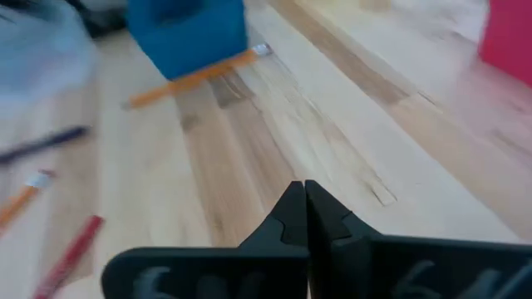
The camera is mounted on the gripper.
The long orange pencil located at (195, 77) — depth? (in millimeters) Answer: About 320 millimeters
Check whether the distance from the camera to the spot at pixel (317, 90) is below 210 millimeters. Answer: Nope
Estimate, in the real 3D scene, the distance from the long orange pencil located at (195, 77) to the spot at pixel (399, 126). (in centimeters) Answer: About 22.8 centimeters
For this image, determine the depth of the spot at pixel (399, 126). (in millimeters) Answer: About 228 millimeters
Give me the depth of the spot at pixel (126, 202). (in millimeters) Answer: About 228 millimeters
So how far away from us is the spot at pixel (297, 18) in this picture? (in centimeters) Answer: About 37.2 centimeters
